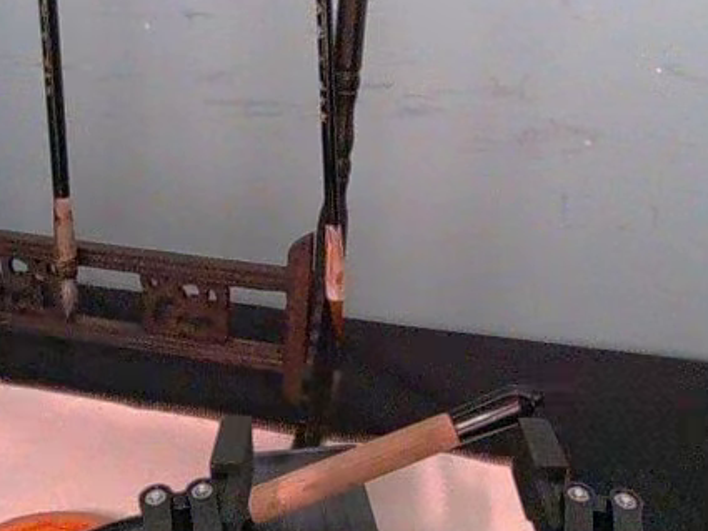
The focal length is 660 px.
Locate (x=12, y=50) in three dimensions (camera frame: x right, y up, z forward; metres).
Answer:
(-0.257, 0.161, 0.481)

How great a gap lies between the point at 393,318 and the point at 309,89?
189mm

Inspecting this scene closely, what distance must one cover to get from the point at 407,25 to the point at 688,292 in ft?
0.916

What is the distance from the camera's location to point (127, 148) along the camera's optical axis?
0.498 m

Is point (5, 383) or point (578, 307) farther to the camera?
point (578, 307)

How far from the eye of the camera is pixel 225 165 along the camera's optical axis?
492 mm

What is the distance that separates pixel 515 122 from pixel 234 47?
20.4cm

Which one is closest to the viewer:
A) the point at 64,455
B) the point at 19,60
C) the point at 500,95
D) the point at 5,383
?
the point at 64,455

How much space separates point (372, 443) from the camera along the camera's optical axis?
255 mm

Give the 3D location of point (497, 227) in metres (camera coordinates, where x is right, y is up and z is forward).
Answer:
(0.105, 0.028, 0.479)

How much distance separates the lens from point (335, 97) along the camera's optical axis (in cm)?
29.2

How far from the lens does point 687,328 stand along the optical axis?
489mm

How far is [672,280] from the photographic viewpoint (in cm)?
47.6

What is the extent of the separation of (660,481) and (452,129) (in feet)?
0.833

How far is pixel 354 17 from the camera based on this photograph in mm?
282

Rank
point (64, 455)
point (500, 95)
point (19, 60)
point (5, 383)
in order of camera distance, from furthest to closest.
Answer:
1. point (19, 60)
2. point (500, 95)
3. point (5, 383)
4. point (64, 455)

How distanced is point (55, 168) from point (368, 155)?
0.221 m

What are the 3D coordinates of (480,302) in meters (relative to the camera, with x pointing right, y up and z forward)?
(0.097, -0.028, 0.506)

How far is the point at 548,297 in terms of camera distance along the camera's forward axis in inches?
19.51

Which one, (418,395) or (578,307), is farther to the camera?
(578,307)

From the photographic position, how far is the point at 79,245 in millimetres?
350

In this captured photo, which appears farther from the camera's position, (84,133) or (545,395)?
(84,133)

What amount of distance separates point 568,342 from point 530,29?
23.6 cm
